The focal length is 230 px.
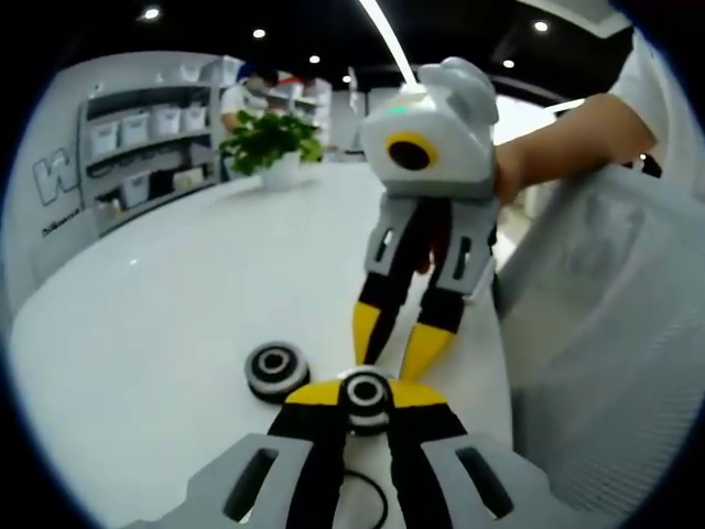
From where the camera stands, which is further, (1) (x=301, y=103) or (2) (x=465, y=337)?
(1) (x=301, y=103)

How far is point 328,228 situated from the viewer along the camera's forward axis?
1.288 feet

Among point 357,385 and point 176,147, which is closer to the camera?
point 357,385

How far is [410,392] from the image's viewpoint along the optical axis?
3.55 inches

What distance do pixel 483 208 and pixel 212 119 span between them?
253.8cm

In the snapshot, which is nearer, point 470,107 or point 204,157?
point 470,107

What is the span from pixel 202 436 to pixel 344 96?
5658 millimetres

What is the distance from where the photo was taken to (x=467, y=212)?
0.128 metres

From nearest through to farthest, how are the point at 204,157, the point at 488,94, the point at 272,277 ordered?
the point at 488,94, the point at 272,277, the point at 204,157

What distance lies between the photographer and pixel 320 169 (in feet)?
4.223

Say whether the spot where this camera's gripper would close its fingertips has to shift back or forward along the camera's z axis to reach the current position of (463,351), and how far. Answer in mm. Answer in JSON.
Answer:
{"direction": "forward", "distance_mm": 50}

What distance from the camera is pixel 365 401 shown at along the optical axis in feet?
0.374

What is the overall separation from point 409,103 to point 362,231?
28.6cm

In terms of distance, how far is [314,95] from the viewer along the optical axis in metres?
3.338

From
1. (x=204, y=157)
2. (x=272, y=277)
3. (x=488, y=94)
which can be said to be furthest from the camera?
(x=204, y=157)

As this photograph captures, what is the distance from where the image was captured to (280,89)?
259.7 cm

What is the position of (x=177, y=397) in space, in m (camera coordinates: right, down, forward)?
(-0.132, 0.091, 0.113)

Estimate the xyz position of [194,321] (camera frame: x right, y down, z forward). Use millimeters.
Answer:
(-162, 49, 185)

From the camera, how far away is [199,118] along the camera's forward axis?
4.884 ft

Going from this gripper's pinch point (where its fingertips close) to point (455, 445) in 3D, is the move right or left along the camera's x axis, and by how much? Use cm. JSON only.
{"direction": "right", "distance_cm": 2.4}

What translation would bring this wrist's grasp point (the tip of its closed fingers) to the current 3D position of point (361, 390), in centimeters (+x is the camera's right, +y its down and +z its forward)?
(-0.2, 0.9, 0.6)

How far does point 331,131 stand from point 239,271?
5.325 meters

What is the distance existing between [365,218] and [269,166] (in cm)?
44.4

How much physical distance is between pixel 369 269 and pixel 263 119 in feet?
2.449

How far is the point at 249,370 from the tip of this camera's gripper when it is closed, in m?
0.073

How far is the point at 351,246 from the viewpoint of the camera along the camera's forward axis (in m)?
0.331

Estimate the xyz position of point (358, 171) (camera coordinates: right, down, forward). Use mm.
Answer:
(-4, -523, 1152)
